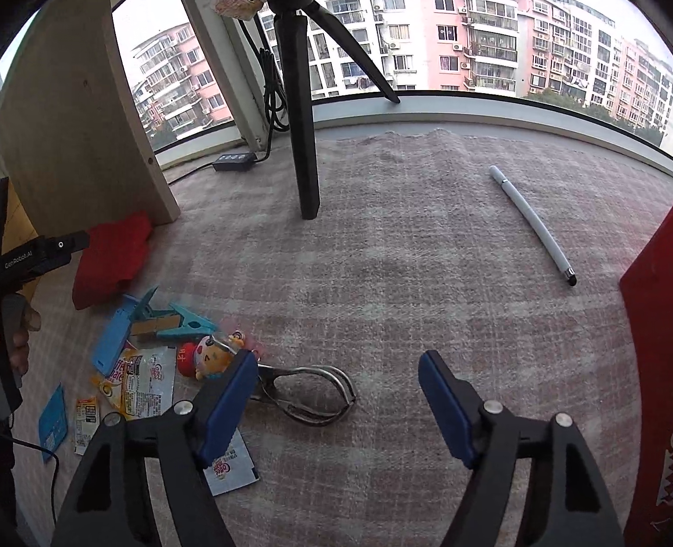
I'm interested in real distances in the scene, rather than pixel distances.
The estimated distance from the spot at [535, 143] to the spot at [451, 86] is 12.2 centimetres.
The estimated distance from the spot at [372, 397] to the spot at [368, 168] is 18.7 centimetres.
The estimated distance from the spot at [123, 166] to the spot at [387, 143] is 28.5 centimetres.
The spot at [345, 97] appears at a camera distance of 28.2 centimetres.
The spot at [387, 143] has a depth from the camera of 24.4 centimetres.
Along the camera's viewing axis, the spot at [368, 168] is 22.8 centimetres out.
